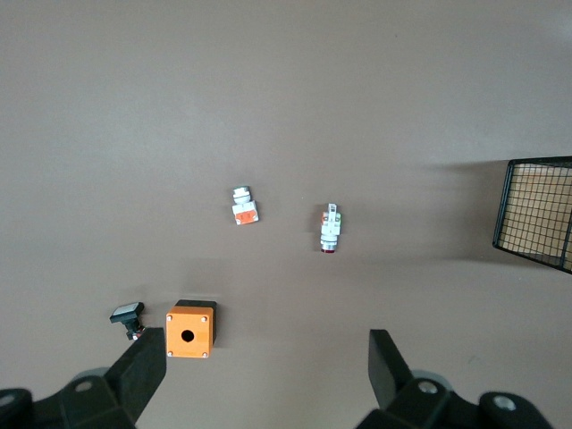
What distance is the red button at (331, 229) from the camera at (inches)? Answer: 22.8
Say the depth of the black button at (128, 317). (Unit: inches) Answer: 23.8
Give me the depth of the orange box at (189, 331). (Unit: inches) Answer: 23.0
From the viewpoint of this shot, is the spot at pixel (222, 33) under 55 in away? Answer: Yes.
